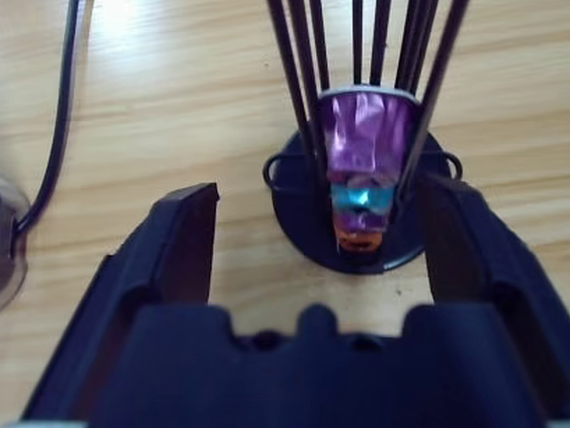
Can you tell me which is farther away, the spot at <372, 391> or the spot at <226, 110>?

spot at <226, 110>

Okay, the spot at <424, 290> versus the spot at <162, 368>: which one's closer to the camera?

spot at <162, 368>

Can you tell me whether the spot at <282, 287> or the spot at <335, 35> is closer to the camera?

spot at <282, 287>

How far apart, point to point, are the spot at <226, 110> and the spot at <282, 287>? Use cm. Just the number.

12.9

What's the camera depth reading for the spot at <526, 63>? Use cm. Just the number.

26.6

Measure the straight-line distance from the spot at <335, 35> to the spot at <162, 368>. Use cm. Just the number.

28.8

